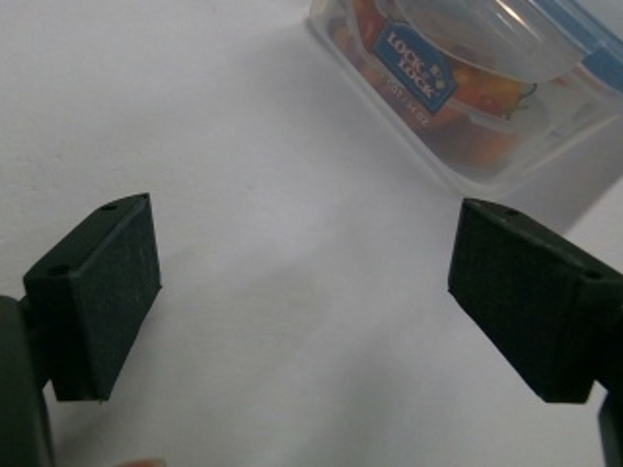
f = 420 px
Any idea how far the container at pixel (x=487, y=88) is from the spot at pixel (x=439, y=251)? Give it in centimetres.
5.5
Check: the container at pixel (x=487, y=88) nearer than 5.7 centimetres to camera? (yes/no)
no
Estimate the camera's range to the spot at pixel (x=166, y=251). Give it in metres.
0.113
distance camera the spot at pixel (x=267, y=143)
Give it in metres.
0.145
